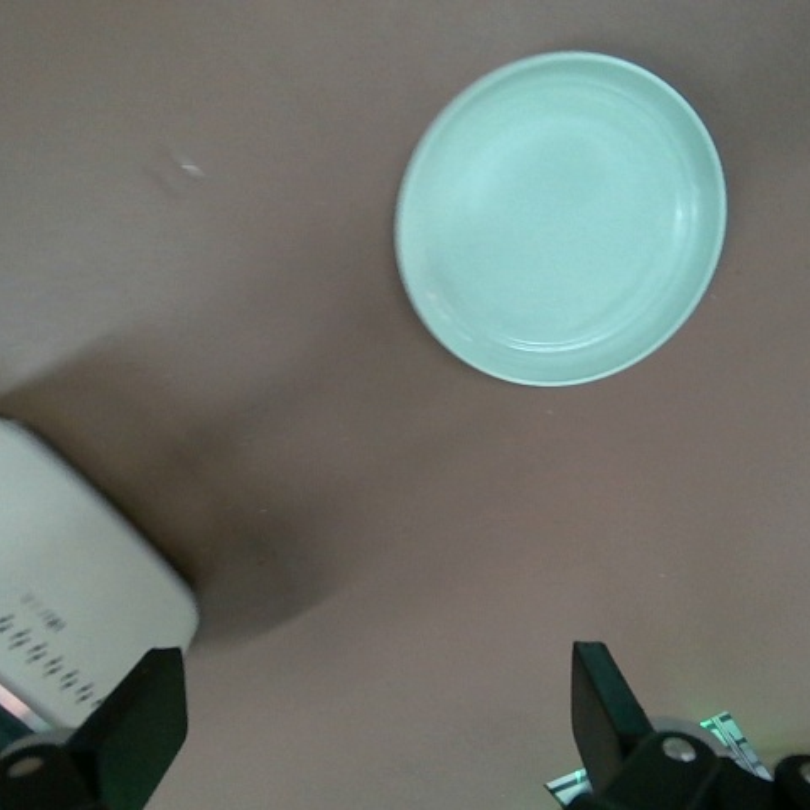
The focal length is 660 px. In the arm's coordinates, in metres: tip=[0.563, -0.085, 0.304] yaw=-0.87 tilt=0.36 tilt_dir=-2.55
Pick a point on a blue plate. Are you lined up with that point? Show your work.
Blue plate: at (562, 206)
Going straight down, the gripper lands at: (422, 314)
Error right in the image ~ 0.088 m
Error up in the image ~ 0.063 m
Image right, in the arm's axes = (cos(yaw), sin(yaw)) = (cos(-0.87), sin(-0.87)) = (0.645, -0.764)
Image up, in the arm's axes = (-sin(yaw), cos(yaw)) = (0.764, 0.645)
Move = error right * image right + error up * image up = 0.088 * (0.645, -0.764) + 0.063 * (0.764, 0.645) = (0.105, -0.027) m
Goal = tip + move = (0.563, -0.085) + (0.105, -0.027) = (0.668, -0.112) m
Length of the move = sqrt(0.105**2 + (-0.027)**2) = 0.108 m
Lined up (within 0.02 m)? 0.108 >= 0.02, so no
